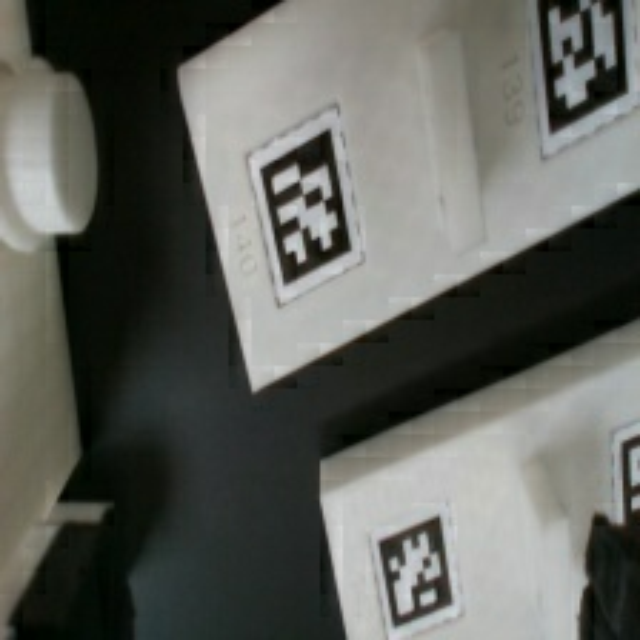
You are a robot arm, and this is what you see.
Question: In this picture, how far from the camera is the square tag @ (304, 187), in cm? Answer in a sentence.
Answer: From the viewpoint of this photo, the square tag @ (304, 187) is 12.2 cm away.

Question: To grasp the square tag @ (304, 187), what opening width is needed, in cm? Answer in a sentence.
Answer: The true width of the square tag @ (304, 187) is 2.5 cm.

